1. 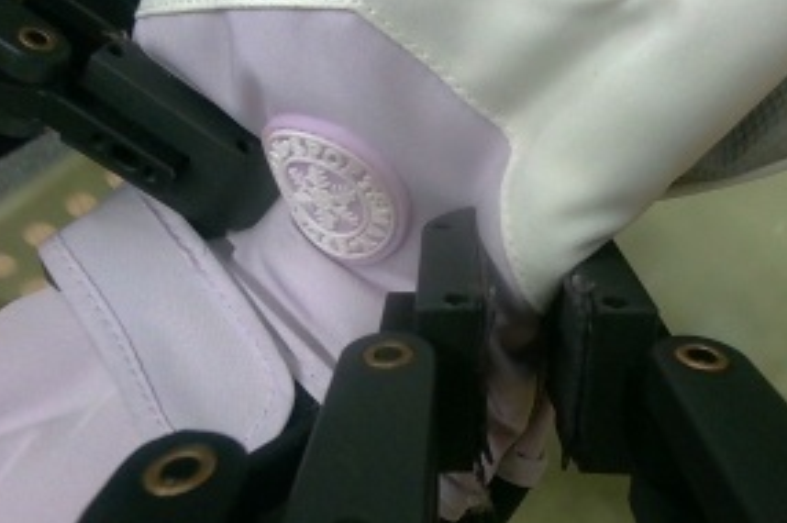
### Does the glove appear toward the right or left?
Right

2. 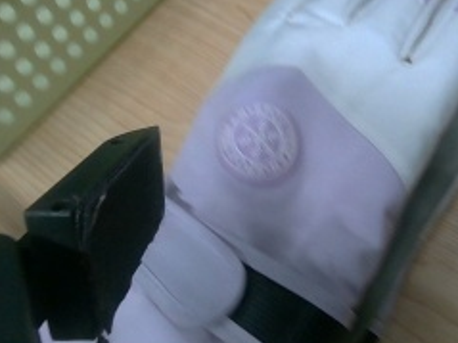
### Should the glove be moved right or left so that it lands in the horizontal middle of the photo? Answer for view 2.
Left

